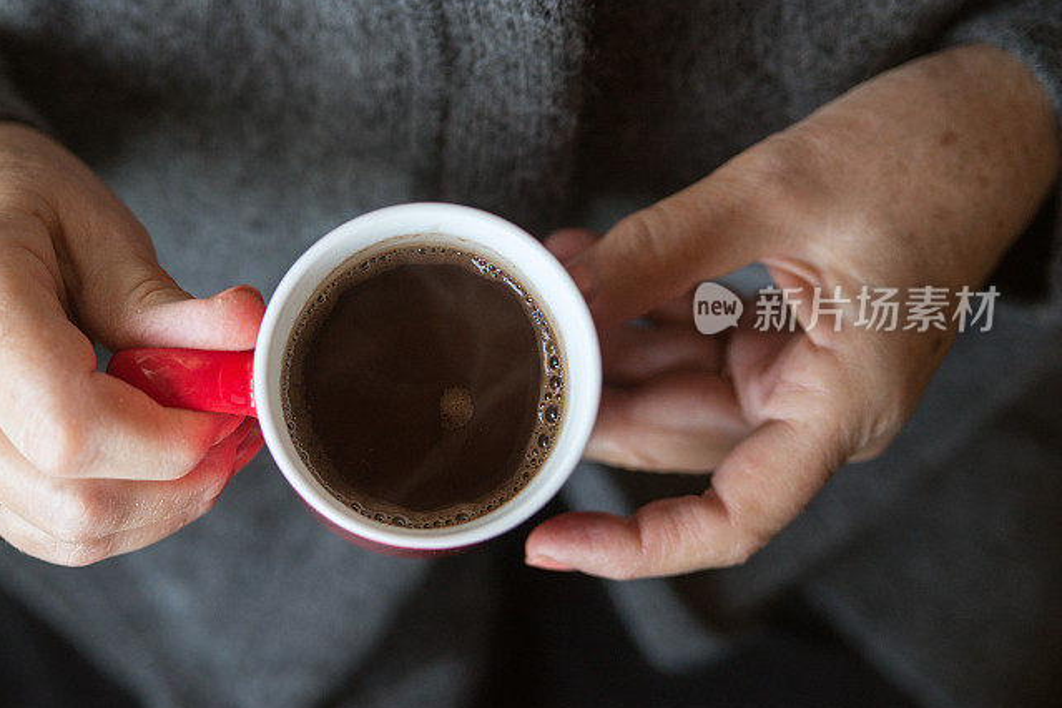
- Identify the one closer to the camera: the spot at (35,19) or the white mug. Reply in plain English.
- Of the spot at (35,19) and the white mug, the camera is closer to the white mug.
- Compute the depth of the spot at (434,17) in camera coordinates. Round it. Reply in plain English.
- The camera's distance to the spot at (434,17) comes out to 33 cm.
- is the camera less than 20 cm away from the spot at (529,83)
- No
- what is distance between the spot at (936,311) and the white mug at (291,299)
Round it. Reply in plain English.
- The 3D distance between the spot at (936,311) and the white mug at (291,299) comes to 20 cm.
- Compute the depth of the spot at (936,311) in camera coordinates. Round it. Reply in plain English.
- Seen from the camera, the spot at (936,311) lies at a depth of 34 cm.
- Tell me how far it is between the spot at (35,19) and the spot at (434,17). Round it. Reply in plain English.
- As the crow flies, the spot at (35,19) to the spot at (434,17) is 13 cm.
